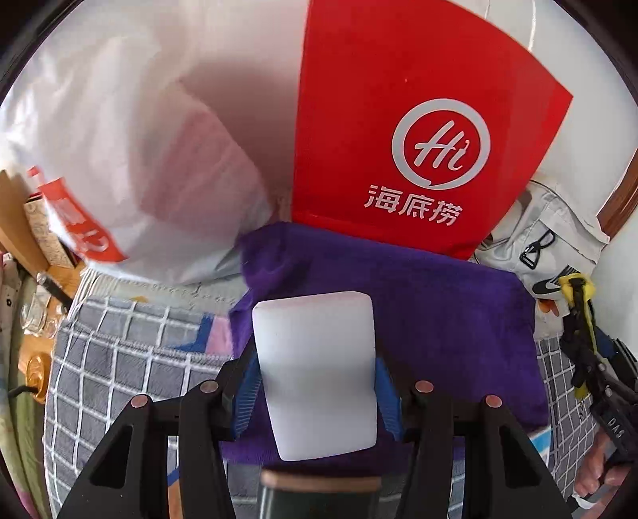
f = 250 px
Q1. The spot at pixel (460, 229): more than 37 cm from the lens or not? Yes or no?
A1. no

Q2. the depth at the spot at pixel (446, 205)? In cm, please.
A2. approx. 20.0 cm

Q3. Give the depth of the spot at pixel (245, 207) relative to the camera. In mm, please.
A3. approx. 202 mm

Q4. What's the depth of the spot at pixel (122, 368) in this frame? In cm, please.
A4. approx. 17.2 cm

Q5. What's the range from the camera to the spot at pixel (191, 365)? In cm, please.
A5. approx. 19.1 cm

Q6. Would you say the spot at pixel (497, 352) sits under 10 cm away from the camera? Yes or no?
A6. no

